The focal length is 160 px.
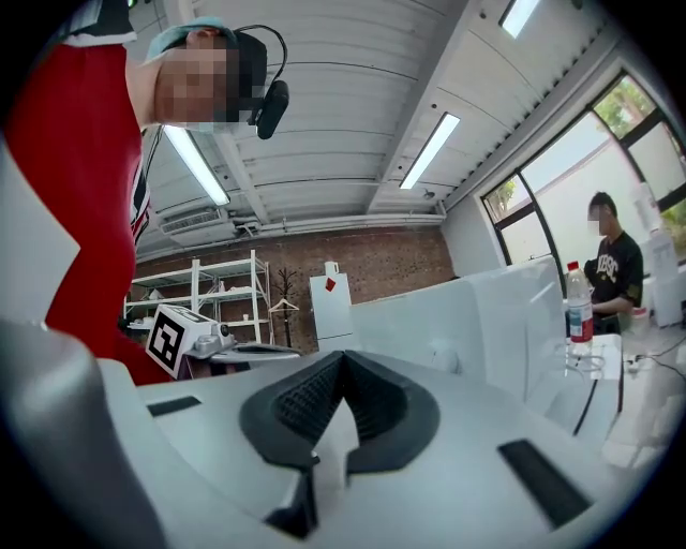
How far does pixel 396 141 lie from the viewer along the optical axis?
4.972 feet

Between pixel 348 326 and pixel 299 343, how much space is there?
39.76 inches

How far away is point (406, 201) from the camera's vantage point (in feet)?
9.480

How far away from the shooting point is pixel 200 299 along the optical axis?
1.871 meters

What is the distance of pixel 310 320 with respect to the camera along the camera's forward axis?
2.562m

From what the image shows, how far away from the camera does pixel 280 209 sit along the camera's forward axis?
260.2cm

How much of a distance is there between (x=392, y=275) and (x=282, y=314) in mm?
2046

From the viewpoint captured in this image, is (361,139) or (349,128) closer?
(349,128)

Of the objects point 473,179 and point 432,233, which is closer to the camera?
point 473,179

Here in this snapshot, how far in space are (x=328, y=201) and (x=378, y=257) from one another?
1354mm

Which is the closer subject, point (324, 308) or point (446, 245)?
point (324, 308)

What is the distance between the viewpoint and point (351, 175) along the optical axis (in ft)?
6.957

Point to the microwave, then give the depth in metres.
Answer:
[472,316], 0.102 metres

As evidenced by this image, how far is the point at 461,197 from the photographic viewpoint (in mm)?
2531

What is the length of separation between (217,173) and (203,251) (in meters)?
1.704

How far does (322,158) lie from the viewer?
1.761 metres

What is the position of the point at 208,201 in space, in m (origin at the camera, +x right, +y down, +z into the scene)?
(-2.088, -1.107, 1.928)

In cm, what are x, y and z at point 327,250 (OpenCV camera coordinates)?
(-30.8, -40.7, 286.3)
